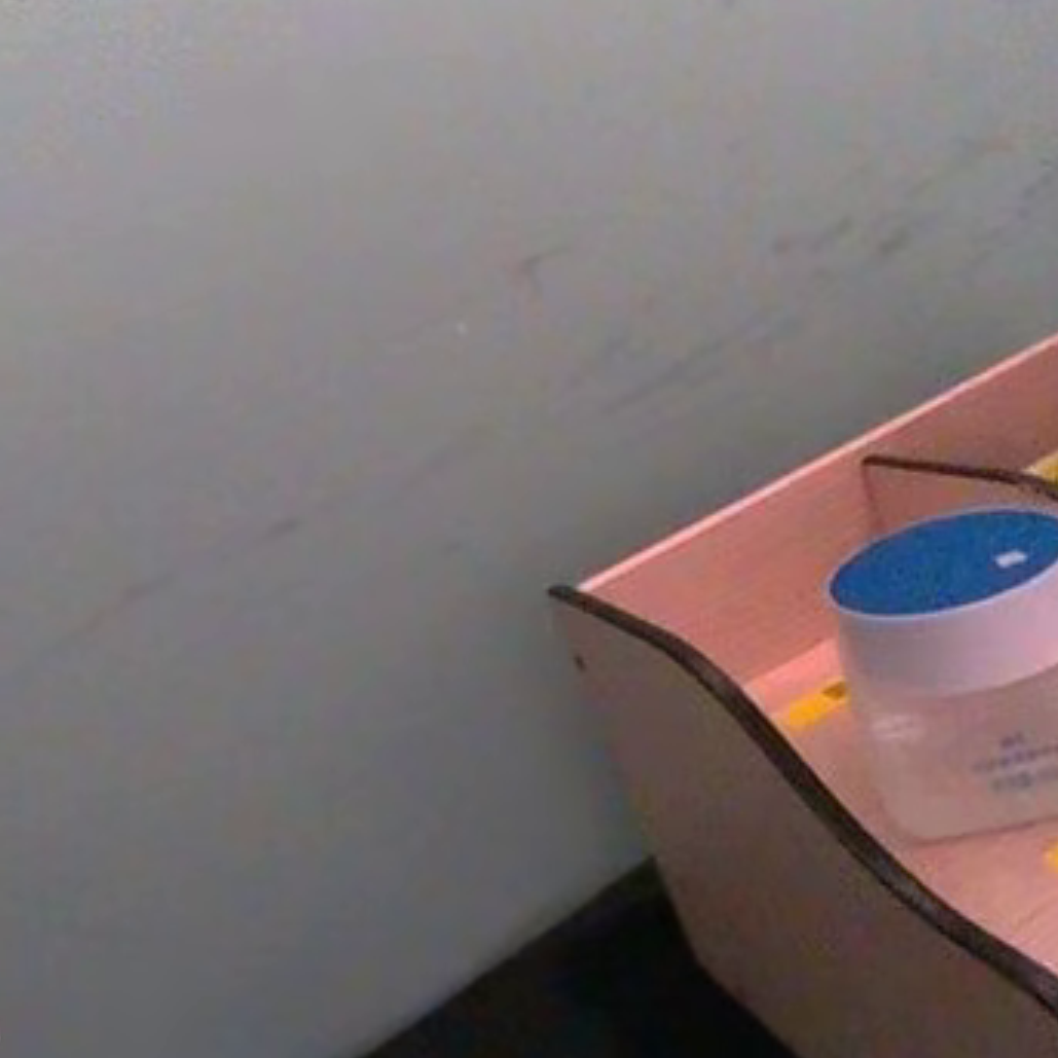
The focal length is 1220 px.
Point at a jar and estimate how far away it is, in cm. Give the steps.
Position in the image: (1000, 686)
Edge pixels: (961, 512), (1031, 819)
Size in the image = sqrt((1031 - 961)^2 + (819 - 512)^2) = 315 px
Actual size ≈ 8.9 cm
Depth = focal length * actual size / size in the image = 1220 * 8.9 / 315 = 34.5 cm
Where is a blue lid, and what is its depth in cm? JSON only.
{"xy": [945, 562], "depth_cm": 34.7}
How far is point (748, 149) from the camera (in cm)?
46.7
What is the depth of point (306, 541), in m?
0.434
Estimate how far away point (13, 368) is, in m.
0.392
